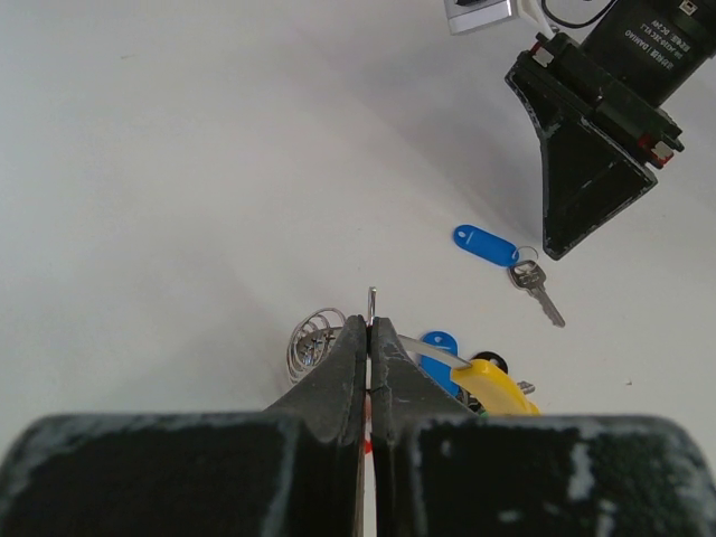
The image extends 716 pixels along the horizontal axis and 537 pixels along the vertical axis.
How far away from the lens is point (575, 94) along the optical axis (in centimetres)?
25.2

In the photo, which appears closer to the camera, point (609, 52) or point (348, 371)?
point (348, 371)

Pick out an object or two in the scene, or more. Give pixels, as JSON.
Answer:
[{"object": "keyring", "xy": [439, 349]}]

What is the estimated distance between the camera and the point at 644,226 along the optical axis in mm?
359

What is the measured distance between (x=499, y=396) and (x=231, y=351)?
0.565 feet

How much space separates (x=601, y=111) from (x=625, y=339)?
0.149 m

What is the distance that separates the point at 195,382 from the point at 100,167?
0.617 feet

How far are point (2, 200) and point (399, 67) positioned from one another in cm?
33.4

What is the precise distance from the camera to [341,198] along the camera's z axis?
35.6 cm

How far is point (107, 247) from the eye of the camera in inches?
12.68

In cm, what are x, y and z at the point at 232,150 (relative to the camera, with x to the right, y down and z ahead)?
(-9.6, -9.1, 37.6)

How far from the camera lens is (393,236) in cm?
34.0

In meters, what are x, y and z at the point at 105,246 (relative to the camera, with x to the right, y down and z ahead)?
(-0.166, -0.014, 0.323)

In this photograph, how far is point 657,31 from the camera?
23.2cm

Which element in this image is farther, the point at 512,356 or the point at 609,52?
the point at 512,356

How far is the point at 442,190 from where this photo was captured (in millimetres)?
367

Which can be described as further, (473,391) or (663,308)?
(663,308)

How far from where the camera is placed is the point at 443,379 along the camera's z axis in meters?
0.276
